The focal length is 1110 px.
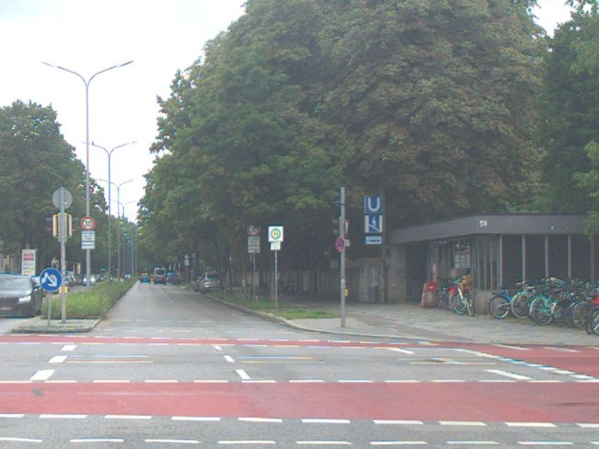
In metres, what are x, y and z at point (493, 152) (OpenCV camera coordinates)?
(8.11, -2.85, 48.26)

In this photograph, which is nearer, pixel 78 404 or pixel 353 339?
pixel 78 404

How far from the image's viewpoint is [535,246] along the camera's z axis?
44.1 meters

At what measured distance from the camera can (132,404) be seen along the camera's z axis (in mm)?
12727

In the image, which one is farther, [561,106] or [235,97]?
[235,97]

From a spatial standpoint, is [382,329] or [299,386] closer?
[299,386]

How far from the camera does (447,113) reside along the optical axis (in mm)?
46893

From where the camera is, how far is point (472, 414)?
1220cm

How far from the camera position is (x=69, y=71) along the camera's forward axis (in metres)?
49.3

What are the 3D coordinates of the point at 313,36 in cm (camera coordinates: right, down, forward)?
(61, -832, 5244)

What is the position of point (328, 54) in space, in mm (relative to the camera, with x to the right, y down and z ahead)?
(1249, -7255, 50517)

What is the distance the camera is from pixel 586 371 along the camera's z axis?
17748mm

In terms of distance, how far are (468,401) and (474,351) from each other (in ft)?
29.2

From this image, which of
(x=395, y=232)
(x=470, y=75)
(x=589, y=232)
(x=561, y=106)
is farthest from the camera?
(x=470, y=75)

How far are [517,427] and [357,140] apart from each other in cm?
3807

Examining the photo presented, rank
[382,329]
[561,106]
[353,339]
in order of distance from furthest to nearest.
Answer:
[561,106] > [382,329] > [353,339]

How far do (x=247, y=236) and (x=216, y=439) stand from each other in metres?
44.2

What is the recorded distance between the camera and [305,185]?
173 ft

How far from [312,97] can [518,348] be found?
2964cm

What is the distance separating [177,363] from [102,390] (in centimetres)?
438

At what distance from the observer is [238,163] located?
46.6 m

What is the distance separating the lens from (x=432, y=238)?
43.9 meters

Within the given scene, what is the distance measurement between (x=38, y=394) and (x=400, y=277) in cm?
3509
